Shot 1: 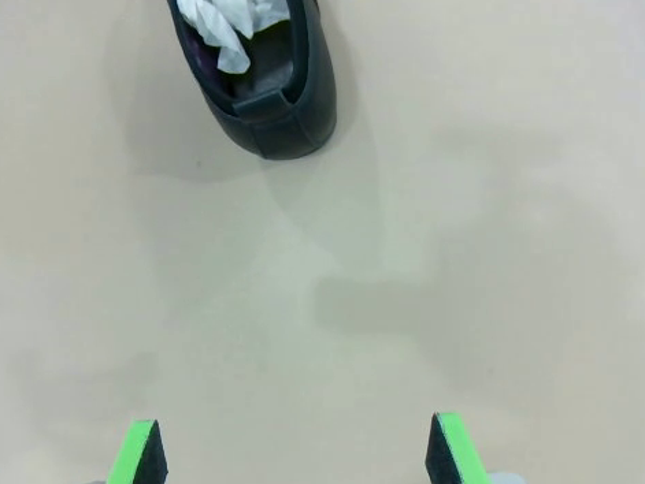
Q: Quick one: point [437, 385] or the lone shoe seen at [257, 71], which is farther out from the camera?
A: Point [437, 385]
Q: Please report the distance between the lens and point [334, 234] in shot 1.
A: 32.5 cm
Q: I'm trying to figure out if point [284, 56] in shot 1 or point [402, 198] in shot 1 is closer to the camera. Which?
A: Point [284, 56] in shot 1
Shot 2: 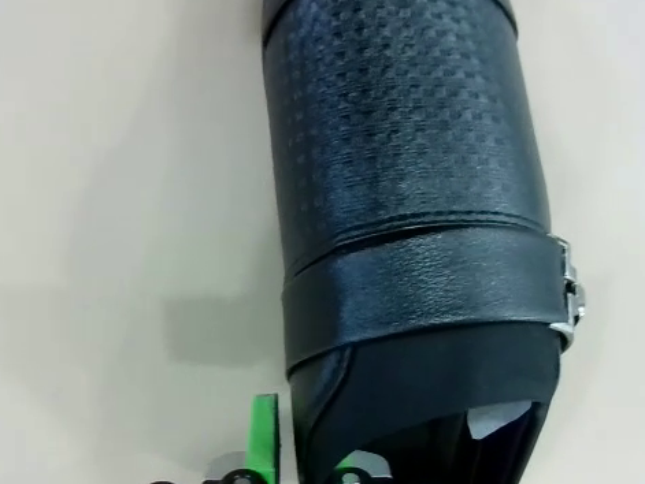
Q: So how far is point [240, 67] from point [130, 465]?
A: 18.0 cm
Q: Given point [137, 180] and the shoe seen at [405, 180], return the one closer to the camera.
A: The shoe seen at [405, 180]
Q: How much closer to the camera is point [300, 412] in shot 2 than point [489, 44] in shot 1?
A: 19.5 cm
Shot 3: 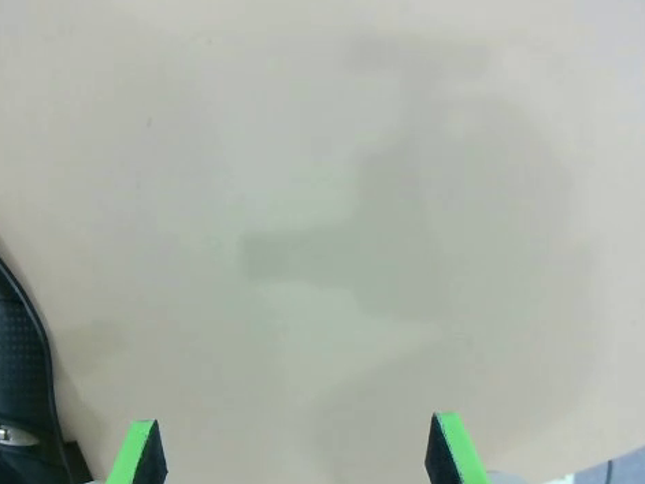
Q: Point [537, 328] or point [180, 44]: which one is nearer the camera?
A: Point [180, 44]
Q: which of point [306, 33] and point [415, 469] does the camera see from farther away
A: Point [415, 469]
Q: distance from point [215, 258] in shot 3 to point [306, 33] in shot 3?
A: 14.6 cm
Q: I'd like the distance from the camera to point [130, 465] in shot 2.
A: 20.2 cm
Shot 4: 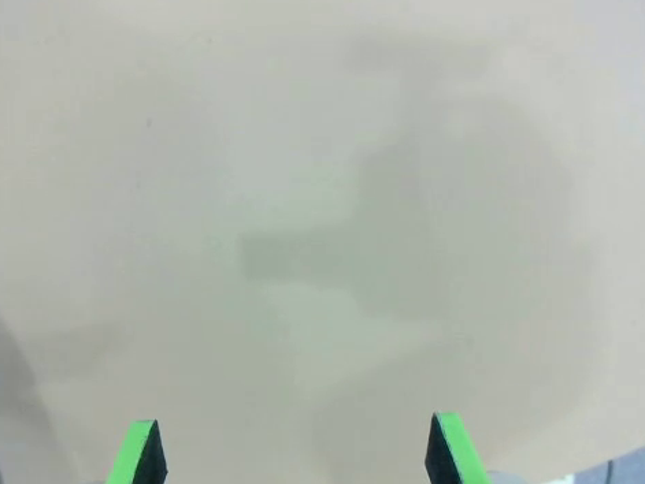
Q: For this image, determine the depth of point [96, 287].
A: 30.1 cm
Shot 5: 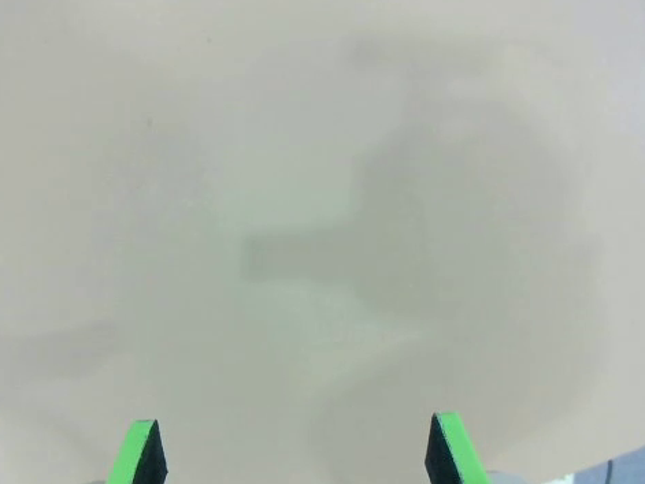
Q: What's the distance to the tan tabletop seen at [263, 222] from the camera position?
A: 29.6 cm
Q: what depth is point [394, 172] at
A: 29.2 cm
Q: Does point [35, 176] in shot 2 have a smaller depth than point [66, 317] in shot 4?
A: Yes
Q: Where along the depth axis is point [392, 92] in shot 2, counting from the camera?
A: 11.6 cm
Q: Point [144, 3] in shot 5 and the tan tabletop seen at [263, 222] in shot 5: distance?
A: 15.5 cm
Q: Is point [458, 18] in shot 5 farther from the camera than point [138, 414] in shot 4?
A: No
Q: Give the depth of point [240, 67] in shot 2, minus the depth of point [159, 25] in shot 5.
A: -10.4 cm
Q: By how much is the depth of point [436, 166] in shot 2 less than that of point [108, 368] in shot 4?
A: 20.2 cm
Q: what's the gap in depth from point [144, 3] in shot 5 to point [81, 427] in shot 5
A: 6.2 cm
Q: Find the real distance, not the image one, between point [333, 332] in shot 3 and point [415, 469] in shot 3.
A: 13.2 cm
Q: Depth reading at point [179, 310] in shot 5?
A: 30.7 cm
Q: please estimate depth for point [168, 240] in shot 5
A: 29.6 cm
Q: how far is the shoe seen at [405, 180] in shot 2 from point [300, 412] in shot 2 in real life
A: 5.9 cm
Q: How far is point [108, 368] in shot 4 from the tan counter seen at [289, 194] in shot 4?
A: 17.3 cm
